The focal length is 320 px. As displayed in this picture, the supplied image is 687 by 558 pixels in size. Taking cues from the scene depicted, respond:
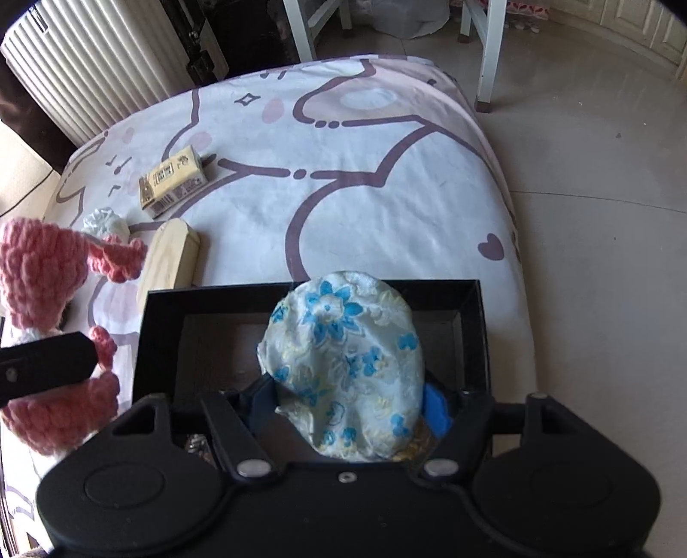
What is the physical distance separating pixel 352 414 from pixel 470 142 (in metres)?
0.297

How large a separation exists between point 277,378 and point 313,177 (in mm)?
210

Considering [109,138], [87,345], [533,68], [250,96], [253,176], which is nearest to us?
[87,345]

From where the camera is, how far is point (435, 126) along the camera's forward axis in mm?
289

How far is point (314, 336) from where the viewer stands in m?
0.125

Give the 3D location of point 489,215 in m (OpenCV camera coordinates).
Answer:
(0.121, -0.071, 0.253)

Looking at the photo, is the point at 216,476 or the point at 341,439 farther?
the point at 341,439

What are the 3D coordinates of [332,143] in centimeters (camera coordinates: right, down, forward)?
(-1.7, -15.4, 29.3)

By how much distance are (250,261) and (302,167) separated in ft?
0.348

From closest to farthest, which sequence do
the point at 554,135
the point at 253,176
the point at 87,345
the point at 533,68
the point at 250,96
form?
1. the point at 87,345
2. the point at 253,176
3. the point at 250,96
4. the point at 554,135
5. the point at 533,68

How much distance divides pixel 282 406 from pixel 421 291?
0.311ft

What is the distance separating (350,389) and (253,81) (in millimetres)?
423

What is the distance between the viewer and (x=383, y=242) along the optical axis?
0.244 meters

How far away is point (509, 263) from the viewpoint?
0.240 m

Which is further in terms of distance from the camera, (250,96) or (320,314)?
(250,96)

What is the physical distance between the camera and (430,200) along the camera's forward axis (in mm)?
255

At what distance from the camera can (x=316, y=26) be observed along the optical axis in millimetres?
456

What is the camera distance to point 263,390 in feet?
0.369

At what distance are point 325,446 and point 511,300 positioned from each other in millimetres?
185

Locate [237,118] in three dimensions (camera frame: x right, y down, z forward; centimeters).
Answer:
(-14.0, -22.2, 33.5)

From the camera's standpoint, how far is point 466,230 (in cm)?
24.4

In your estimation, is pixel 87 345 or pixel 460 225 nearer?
pixel 87 345

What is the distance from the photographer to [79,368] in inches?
3.22
